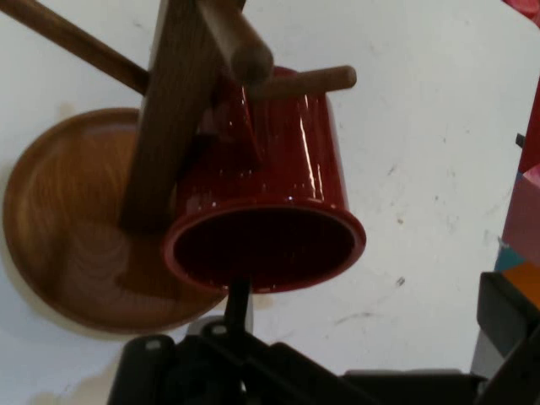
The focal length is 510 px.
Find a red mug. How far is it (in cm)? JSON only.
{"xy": [265, 218], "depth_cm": 31.1}
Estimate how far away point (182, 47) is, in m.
0.172
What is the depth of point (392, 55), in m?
0.496
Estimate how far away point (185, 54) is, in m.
0.174
